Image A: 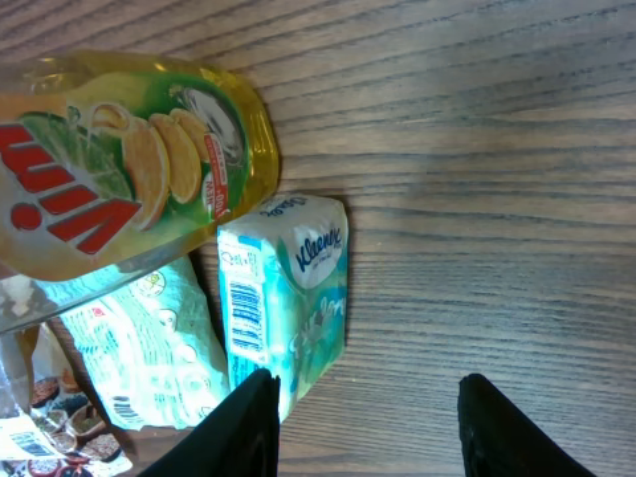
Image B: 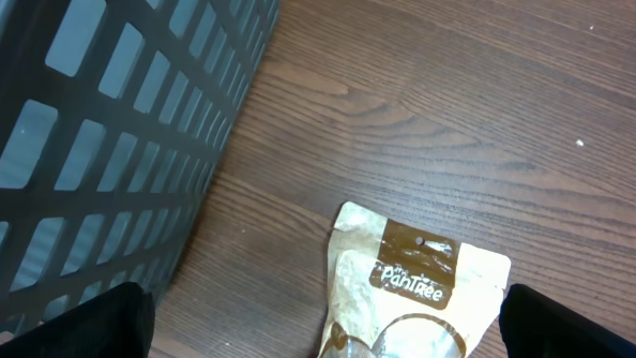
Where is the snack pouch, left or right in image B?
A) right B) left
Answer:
A
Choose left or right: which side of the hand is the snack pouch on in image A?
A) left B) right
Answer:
A
